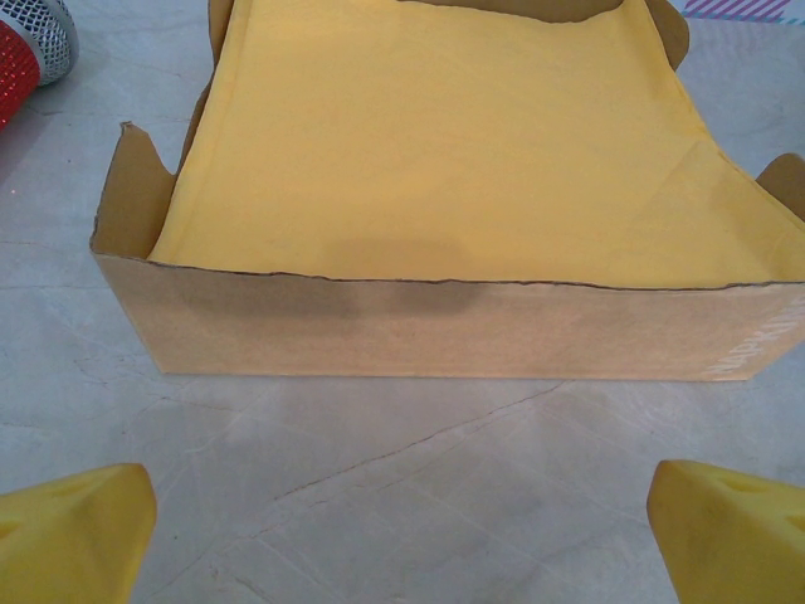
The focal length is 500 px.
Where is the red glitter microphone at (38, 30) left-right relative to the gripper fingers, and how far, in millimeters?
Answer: left by 155 mm
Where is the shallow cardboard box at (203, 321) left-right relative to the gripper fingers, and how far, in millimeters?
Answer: left by 51 mm
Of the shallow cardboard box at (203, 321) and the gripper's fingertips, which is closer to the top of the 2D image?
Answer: the shallow cardboard box at (203, 321)
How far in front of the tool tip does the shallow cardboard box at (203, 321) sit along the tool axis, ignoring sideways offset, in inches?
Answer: 1.9 in
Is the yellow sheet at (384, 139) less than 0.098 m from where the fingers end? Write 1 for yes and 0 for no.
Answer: 0
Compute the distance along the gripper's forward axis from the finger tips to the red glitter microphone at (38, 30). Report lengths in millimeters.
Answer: 175 mm
